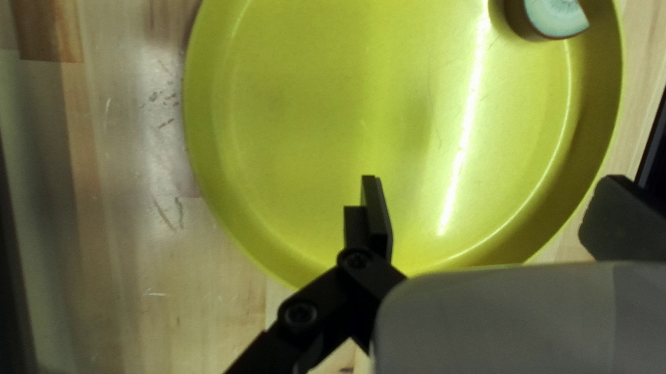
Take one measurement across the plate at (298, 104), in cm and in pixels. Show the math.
Physical size: about 25.0 cm
Edge pixels: (186, 144), (607, 144)
Size in the image = 607 - 186 = 421 px
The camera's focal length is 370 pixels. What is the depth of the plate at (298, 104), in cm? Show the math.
Depth = focal length * physical size / size in the image = 370 * 25.0 / 421 = 22.0 cm
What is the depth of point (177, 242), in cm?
25.0
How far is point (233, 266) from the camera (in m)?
0.258
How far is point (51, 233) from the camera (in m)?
0.241
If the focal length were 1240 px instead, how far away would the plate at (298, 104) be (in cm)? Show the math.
Depth = focal length * physical size / size in the image = 1240 * 25.0 / 421 = 73.6 cm
